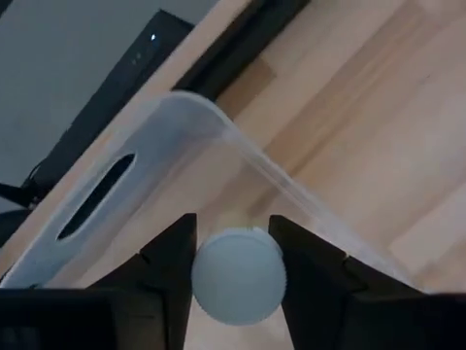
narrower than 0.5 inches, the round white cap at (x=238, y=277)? No
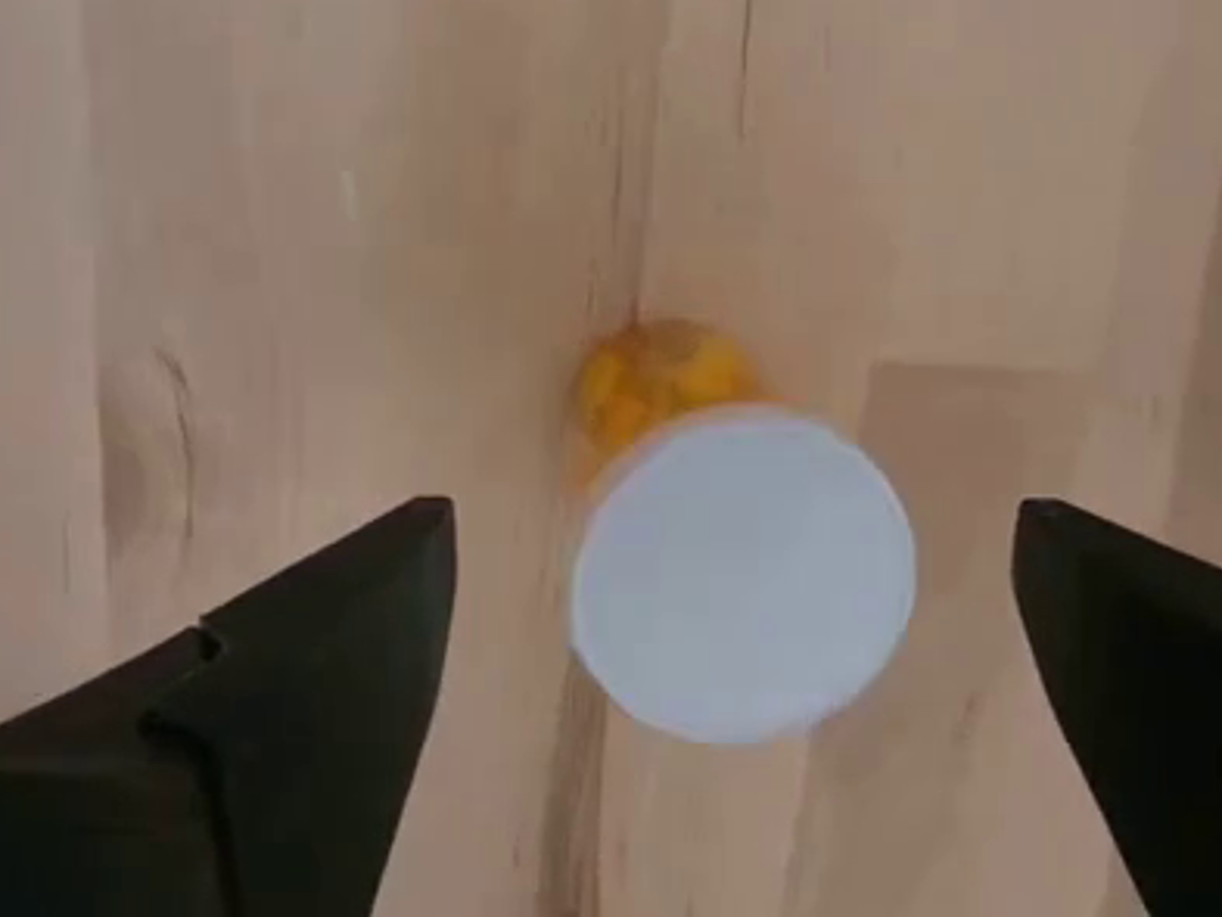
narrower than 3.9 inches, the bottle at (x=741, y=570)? Yes
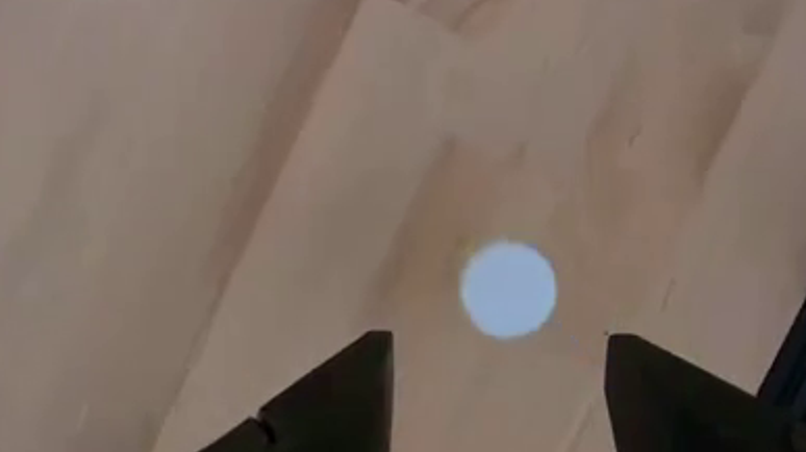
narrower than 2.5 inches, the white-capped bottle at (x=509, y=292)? Yes
